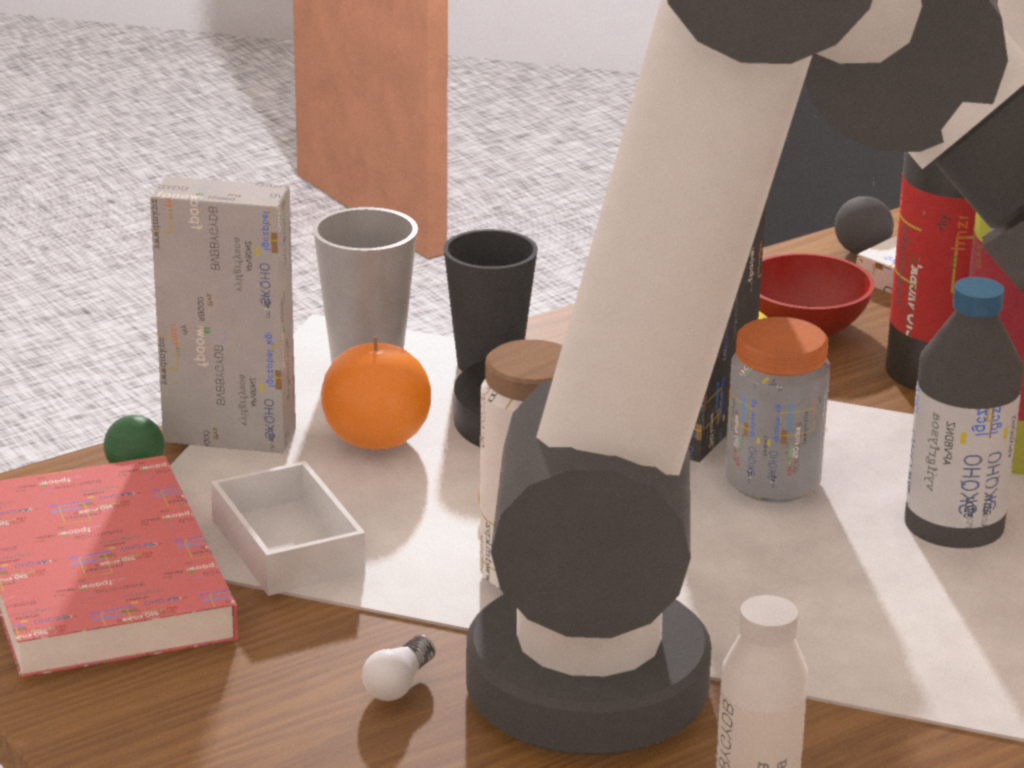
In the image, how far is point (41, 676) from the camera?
152.3 cm

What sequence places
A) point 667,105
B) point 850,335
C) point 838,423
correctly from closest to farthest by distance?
point 667,105, point 838,423, point 850,335

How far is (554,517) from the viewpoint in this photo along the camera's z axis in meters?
1.40

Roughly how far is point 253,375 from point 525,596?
0.38 m

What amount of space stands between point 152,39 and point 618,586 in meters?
3.69

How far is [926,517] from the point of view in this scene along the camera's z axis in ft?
5.45

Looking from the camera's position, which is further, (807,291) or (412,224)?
(807,291)

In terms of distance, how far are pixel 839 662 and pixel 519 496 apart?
0.858 feet

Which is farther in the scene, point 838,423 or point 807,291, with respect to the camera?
point 807,291

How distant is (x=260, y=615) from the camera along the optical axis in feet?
5.20

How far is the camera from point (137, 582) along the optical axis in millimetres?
1564

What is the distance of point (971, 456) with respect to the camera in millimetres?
1629

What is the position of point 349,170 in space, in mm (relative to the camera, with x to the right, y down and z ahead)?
(-261, -342, 4226)

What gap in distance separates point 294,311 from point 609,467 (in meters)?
2.57

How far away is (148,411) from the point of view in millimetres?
3642

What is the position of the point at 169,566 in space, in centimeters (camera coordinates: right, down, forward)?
(-20.5, 10.9, 158.0)

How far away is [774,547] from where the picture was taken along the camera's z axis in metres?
1.66

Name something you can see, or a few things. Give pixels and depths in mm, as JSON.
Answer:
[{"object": "bottle", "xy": [965, 423], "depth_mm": 1619}, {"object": "ball", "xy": [133, 439], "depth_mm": 1703}]
